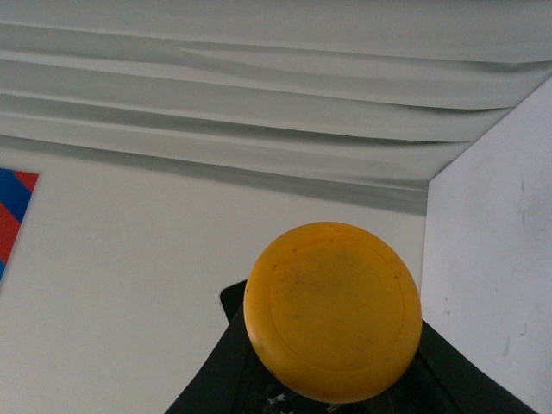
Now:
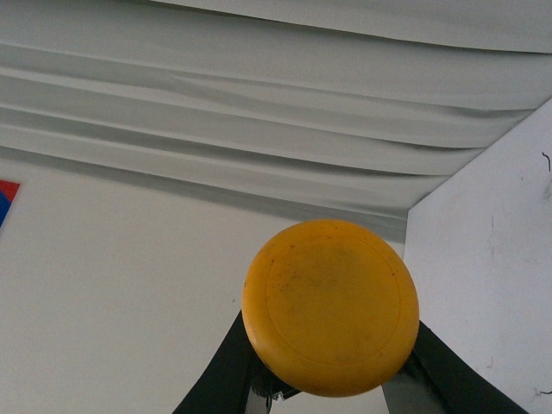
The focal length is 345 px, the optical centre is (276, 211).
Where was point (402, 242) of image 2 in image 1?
[423, 215]
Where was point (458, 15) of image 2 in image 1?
out of view
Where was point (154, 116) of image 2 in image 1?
[162, 93]
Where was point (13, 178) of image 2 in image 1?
[31, 168]
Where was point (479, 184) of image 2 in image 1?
[506, 146]
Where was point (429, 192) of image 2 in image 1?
[451, 161]
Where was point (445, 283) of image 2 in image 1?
[471, 253]
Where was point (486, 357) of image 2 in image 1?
[518, 326]
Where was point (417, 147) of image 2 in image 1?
[437, 111]
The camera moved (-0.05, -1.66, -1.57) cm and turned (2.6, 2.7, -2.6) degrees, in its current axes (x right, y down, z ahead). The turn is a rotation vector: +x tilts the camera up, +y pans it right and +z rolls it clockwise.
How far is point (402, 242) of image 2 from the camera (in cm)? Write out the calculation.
Match in image 1: (423, 215)
Lens distortion: small
Without the rotation = (423, 215) rotated by (-2.6, -2.7, 2.6) degrees = (404, 237)
Shift in y = 237 - 242 = -5 px, too small to triangulate
Depth by eye: about 91.2 cm
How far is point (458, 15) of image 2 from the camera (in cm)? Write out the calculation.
Match in image 1: out of view, so can't triangulate
Depth by eye: about 32.6 cm
